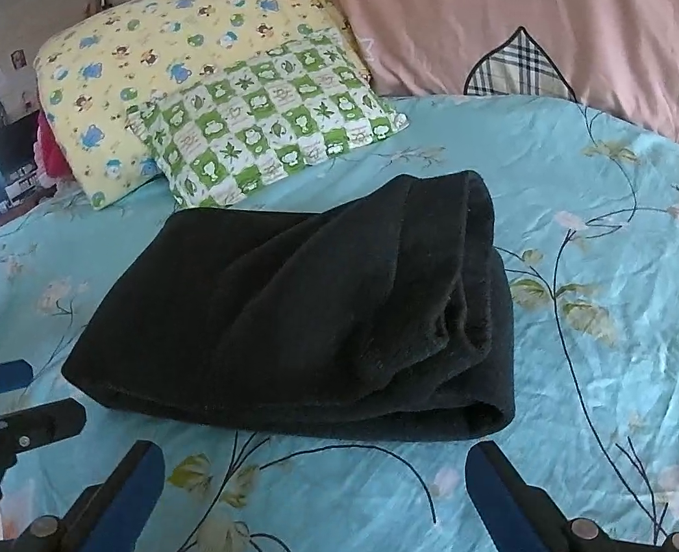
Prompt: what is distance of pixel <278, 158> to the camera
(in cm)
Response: 52.8 centimeters.

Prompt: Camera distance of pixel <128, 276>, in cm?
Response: 25.7 centimeters.

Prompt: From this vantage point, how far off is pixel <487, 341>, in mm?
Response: 159 millimeters.

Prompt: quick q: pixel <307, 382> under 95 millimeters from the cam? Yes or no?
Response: No.

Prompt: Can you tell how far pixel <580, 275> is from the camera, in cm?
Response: 24.8 centimeters.

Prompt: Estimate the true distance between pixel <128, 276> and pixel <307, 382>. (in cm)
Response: 16.6 centimeters.

